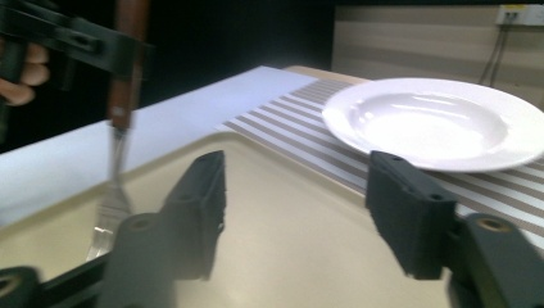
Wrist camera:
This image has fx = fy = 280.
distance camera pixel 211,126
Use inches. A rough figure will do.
That's 16in.

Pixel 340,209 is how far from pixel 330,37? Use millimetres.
Somewhere around 1271mm.

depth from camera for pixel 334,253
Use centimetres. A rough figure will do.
Close to 20cm.

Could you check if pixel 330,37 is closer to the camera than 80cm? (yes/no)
no

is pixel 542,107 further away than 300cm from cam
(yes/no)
no

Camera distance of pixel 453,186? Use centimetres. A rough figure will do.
The camera is 24cm from pixel 453,186.

